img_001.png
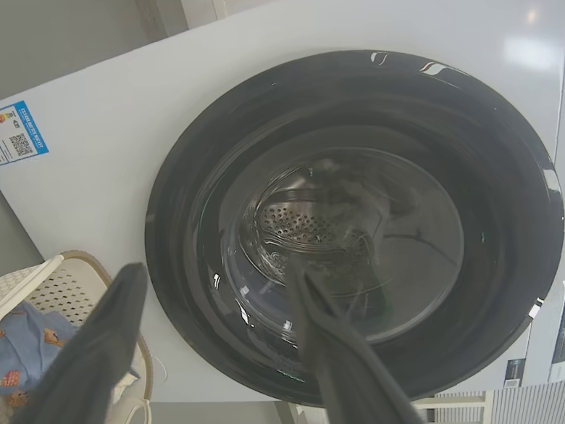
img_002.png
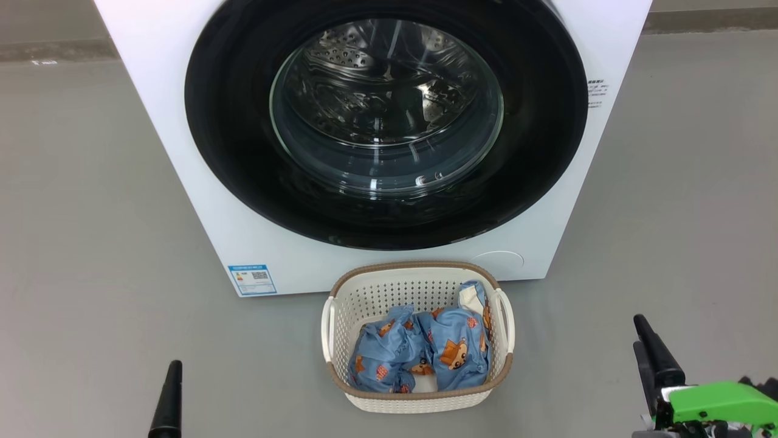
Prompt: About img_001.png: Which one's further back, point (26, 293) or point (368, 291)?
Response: point (368, 291)

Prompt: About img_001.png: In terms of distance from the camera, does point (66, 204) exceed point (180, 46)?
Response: Yes.

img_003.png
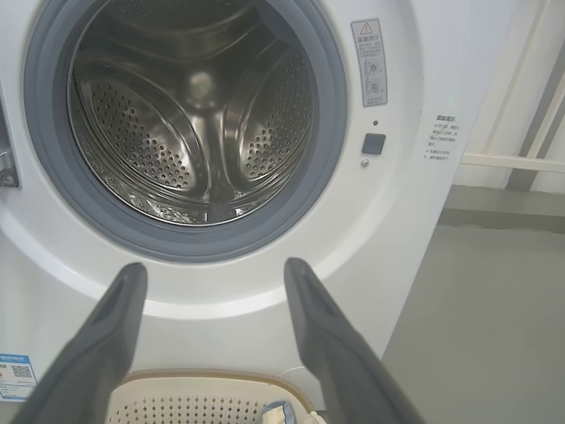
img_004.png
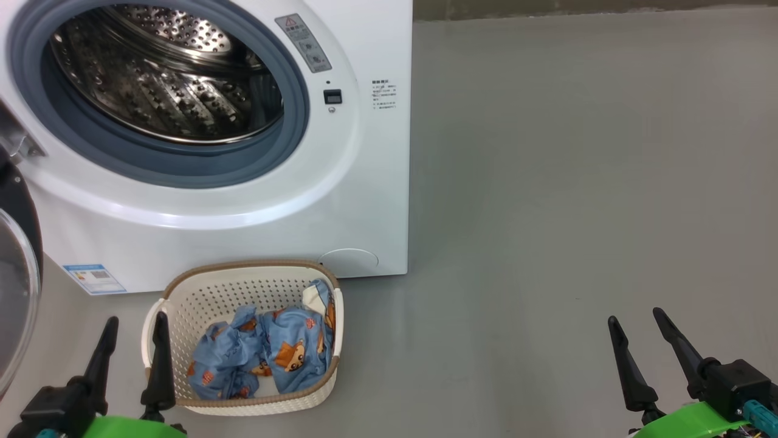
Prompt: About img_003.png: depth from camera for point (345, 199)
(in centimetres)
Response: 43

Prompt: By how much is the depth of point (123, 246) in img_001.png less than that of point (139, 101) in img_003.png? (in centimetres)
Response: 17

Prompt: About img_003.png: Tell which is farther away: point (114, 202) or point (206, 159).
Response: point (206, 159)

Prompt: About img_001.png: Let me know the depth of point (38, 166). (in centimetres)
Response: 43

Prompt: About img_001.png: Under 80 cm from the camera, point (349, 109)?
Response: Yes.

